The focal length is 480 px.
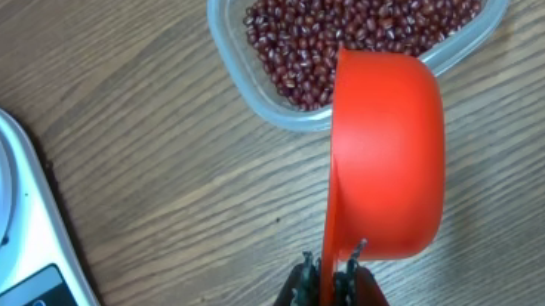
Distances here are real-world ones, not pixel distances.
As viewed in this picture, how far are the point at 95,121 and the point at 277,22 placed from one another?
173mm

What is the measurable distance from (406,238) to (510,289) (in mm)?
215

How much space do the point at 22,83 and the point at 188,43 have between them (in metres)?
0.14

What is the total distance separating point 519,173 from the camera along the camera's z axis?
0.918ft

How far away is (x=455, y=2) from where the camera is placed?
0.26 metres

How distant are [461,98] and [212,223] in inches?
7.42

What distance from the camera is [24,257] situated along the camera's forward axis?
36.8 centimetres

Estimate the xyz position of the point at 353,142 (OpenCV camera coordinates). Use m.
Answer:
(0.018, -0.002, 0.104)

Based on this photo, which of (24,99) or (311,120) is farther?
(24,99)

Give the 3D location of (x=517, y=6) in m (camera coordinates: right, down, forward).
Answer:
(0.157, -0.094, 0.284)

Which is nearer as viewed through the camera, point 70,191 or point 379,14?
point 379,14

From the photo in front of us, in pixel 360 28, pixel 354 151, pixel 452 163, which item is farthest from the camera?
pixel 452 163

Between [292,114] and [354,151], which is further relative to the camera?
[292,114]

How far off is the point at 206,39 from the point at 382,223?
279 mm

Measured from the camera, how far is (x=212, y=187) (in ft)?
1.14

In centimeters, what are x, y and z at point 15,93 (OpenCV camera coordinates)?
(-20.0, -4.8, 41.0)

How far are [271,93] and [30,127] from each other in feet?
0.73

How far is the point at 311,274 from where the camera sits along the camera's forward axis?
0.289 ft

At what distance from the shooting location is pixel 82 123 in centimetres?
38.7

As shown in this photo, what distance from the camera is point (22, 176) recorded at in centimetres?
37.1

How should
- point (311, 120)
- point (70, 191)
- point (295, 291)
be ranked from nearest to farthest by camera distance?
point (295, 291), point (311, 120), point (70, 191)

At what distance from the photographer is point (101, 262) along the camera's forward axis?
0.37m

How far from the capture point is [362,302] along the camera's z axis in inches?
2.96
